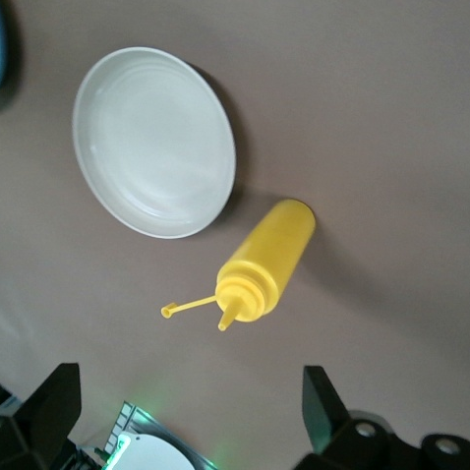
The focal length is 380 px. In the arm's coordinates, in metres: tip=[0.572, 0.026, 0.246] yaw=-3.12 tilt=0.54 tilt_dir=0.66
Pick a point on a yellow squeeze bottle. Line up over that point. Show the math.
Yellow squeeze bottle: pixel (253, 278)
Spot straight below the gripper: (317, 199)
Offset right in the picture ~ -0.014 m
Offset up in the picture ~ -0.017 m
Picture right, in the arm's axes = (cos(yaw), sin(yaw)) = (cos(-3.12), sin(-3.12)) = (-1.000, -0.022)
Picture up, in the arm's axes = (-sin(yaw), cos(yaw)) = (0.022, -1.000)
Move = offset right * picture right + offset up * picture up = -0.014 * (-1.000, -0.022) + (-0.017) * (0.022, -1.000) = (0.014, 0.017) m
New position = tip + move = (0.572, 0.026) + (0.014, 0.017) = (0.586, 0.043) m
Distance to move = sqrt(0.014**2 + 0.017**2) = 0.022 m
Already lined up (within 0.02 m)? 0.022 >= 0.02, so no
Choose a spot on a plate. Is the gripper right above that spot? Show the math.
Plate: pixel (154, 143)
Spot straight below the gripper: (317, 199)
Offset right in the picture ~ -0.179 m
Offset up in the picture ~ 0.042 m
Picture right, in the arm's axes = (cos(yaw), sin(yaw)) = (cos(-3.12), sin(-3.12)) = (-1.000, -0.022)
Picture up, in the arm's axes = (-sin(yaw), cos(yaw)) = (0.022, -1.000)
Move = offset right * picture right + offset up * picture up = -0.179 * (-1.000, -0.022) + 0.042 * (0.022, -1.000) = (0.180, -0.038) m
New position = tip + move = (0.572, 0.026) + (0.180, -0.038) = (0.752, -0.012) m
Distance to move = sqrt(0.180**2 + (-0.038)**2) = 0.184 m
Lined up (within 0.02 m)? 0.184 >= 0.02, so no
